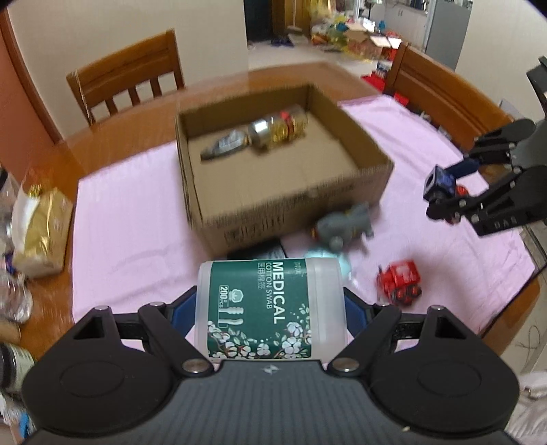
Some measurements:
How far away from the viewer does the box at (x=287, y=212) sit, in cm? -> I'd estimate 27.9 cm.
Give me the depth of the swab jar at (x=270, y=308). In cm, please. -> About 12.5 cm.
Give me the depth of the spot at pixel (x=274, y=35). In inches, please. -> Somewhere near 118.2 in.
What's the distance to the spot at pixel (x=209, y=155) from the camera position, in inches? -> Looks like 14.8 in.
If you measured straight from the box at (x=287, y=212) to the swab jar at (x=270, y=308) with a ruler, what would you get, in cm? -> Around 16.6 cm.
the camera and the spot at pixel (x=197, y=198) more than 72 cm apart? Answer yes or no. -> no
